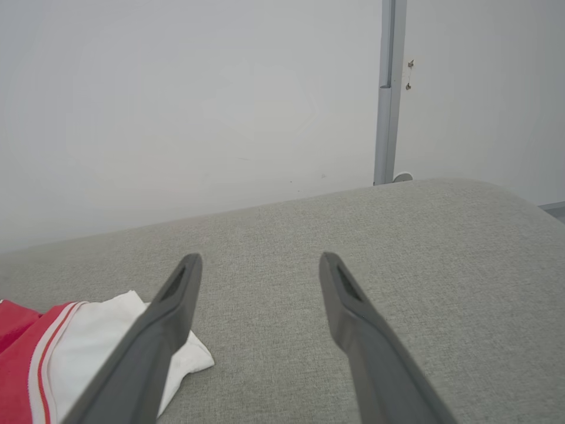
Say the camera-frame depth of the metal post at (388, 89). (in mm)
Approx. 595mm.

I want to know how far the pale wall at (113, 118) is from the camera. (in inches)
Approx. 18.8in.

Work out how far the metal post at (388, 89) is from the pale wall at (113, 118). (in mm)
Approx. 518mm.

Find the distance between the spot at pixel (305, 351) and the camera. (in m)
Approx. 0.225m.

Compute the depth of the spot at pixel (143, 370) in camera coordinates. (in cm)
Approx. 6.3cm.

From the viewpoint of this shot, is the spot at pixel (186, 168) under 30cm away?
No.

